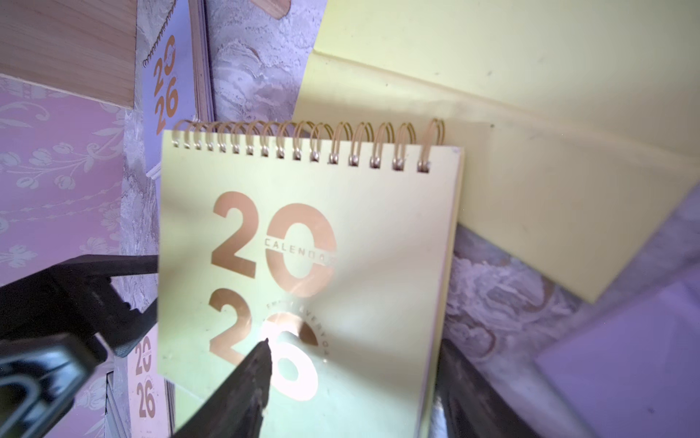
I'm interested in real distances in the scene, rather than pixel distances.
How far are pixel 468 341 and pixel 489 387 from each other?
22 mm

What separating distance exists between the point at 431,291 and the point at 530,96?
2.56 inches

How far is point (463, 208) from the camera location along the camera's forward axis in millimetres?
90

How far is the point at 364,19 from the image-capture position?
11.3 cm

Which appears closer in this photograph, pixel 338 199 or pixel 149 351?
pixel 338 199

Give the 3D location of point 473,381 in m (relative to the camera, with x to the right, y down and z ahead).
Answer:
(0.037, 0.046, 0.073)

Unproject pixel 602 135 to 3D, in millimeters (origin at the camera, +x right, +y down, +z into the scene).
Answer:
(69, -20, 67)

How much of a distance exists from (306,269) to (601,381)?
0.096m

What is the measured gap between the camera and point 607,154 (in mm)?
67

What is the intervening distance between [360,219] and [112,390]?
0.684 m

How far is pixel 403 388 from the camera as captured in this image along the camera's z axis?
0.086 m

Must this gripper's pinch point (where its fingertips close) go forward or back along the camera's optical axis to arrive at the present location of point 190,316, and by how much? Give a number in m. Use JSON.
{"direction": "forward", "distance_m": 0.038}

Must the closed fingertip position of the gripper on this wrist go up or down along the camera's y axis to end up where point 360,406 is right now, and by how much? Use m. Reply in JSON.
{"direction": "down", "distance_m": 0.018}

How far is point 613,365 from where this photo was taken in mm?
66

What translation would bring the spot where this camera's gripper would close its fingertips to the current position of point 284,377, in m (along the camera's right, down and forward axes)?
(-0.030, 0.017, 0.013)

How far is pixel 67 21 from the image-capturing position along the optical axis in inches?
12.94

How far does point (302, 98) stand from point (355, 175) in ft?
0.251

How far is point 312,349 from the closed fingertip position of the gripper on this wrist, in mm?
17

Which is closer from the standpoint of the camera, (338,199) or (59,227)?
(338,199)

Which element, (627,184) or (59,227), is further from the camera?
(59,227)

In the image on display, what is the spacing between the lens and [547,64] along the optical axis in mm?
73

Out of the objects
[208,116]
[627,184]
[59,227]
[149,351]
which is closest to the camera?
[627,184]

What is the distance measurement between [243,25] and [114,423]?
26.50 inches

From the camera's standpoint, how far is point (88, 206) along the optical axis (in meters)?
0.447

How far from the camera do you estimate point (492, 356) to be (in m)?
0.087

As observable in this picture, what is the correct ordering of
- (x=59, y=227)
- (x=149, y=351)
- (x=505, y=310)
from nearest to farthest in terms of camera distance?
(x=505, y=310), (x=149, y=351), (x=59, y=227)

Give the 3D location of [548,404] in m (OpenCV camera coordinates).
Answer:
(0.063, 0.056, 0.078)
